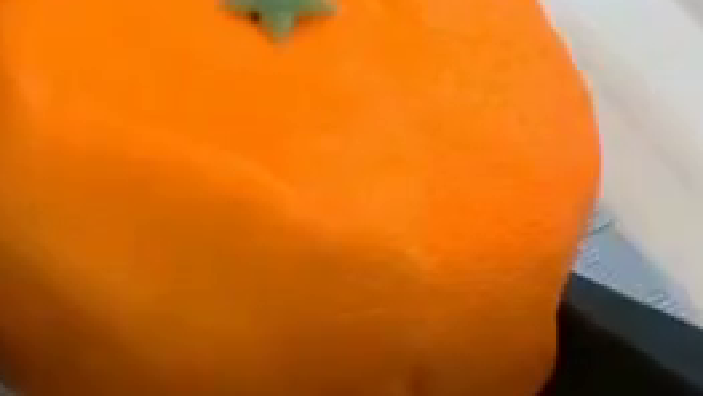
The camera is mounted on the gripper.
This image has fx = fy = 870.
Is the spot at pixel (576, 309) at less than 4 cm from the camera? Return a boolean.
false

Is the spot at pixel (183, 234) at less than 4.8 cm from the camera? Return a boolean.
false

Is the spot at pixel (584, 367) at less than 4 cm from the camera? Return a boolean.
false

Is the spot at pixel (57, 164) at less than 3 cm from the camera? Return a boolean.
false

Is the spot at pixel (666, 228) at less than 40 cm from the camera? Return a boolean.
true

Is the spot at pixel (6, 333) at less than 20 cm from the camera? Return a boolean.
true

